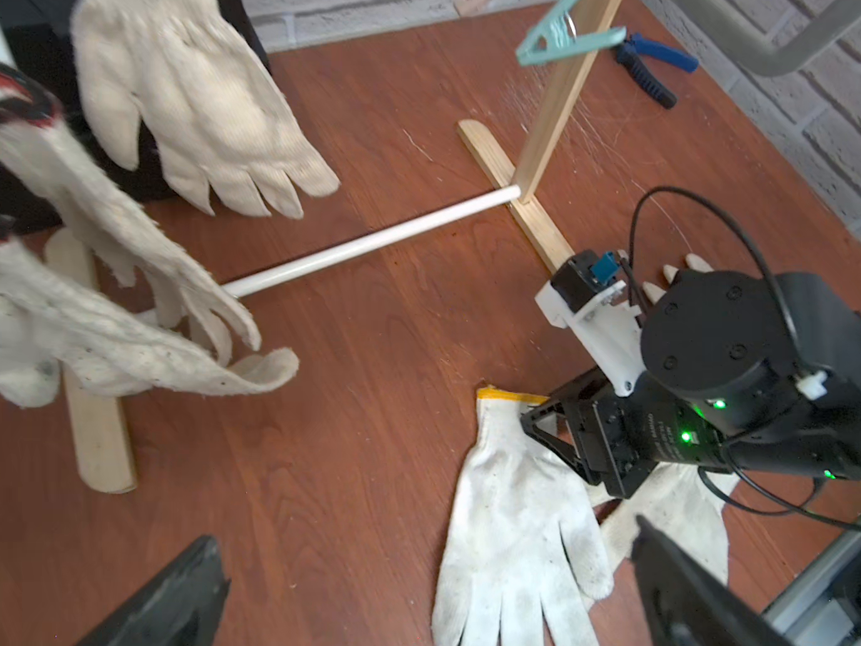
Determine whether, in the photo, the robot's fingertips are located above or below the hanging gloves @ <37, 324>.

In the photo, the robot's fingertips are below the hanging gloves @ <37, 324>.

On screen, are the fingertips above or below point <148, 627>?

The fingertips appear above point <148, 627> in the image.

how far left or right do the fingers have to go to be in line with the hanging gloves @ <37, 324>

Should be 0.181 m to the left.

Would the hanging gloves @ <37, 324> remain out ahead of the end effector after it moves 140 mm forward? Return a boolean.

False

